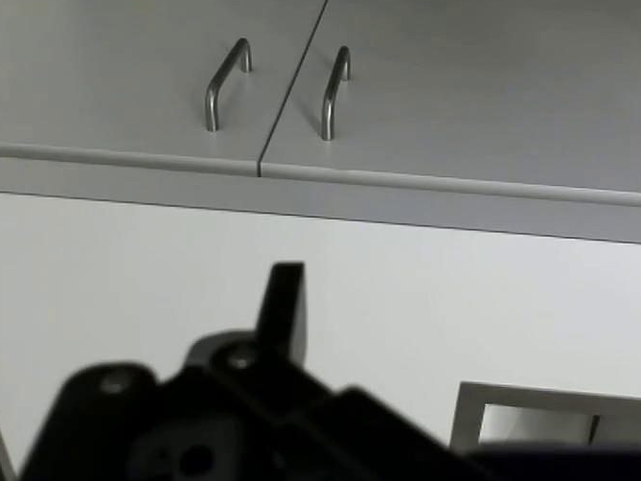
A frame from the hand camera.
> Give me the range from the camera to the spot at [5, 171]. Use centimetres. Roughly is fine. Just the number.
43
> distance camera the spot at [223, 382]
Use centimetres. Roughly is fine. Just the number.
11
> How far does the camera sit from the spot at [407, 403]? Use centimetres. Roughly is fine. Just the number.
47
> Report the point-to-point distance between the spot at [5, 171] and the spot at [29, 269]. Use centimetres. Roughly is fine. Just the number.
6
